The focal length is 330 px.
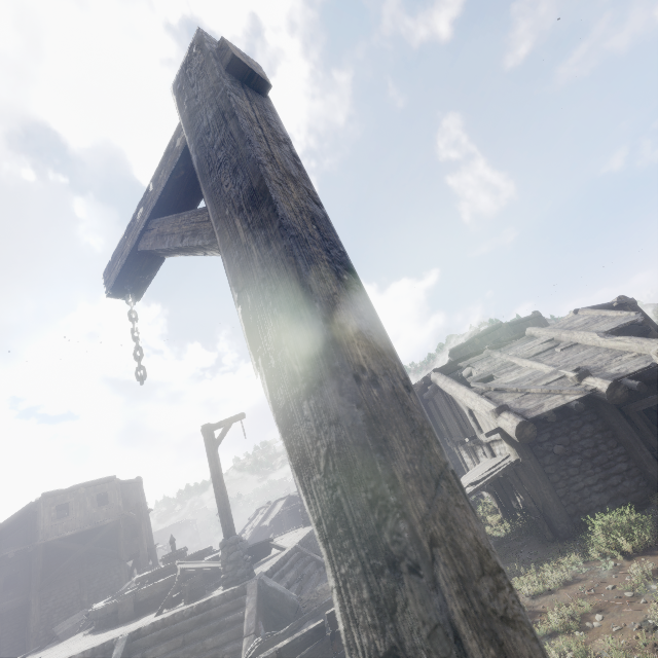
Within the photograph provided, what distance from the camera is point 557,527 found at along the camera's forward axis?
7.98 metres

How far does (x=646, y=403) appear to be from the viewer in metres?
8.88

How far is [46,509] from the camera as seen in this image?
22.7 meters

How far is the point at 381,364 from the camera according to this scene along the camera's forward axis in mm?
836

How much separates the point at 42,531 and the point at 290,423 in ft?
103

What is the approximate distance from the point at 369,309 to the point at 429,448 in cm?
41

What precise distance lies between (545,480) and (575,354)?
495 cm

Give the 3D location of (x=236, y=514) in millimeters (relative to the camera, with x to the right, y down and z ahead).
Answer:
(-22043, 44455, 78812)

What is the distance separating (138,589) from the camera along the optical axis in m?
11.9

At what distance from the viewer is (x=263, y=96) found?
1409 millimetres

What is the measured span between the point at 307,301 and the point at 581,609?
23.9 ft

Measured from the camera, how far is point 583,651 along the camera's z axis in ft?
14.1

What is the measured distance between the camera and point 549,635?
16.0 ft

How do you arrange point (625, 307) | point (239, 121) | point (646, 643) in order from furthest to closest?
1. point (625, 307)
2. point (646, 643)
3. point (239, 121)

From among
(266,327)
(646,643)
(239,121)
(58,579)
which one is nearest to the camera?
(266,327)

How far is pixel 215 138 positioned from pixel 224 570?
1159 centimetres

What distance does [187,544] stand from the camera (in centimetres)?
6706

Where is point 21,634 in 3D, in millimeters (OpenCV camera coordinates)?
(-21834, 21688, 23328)

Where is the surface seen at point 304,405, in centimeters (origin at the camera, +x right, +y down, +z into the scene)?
(-6, 18, 77)

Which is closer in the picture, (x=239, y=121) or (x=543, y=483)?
(x=239, y=121)

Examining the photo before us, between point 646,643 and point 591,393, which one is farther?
point 591,393

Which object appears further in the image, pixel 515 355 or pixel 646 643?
pixel 515 355

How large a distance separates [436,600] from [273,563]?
38.2 feet
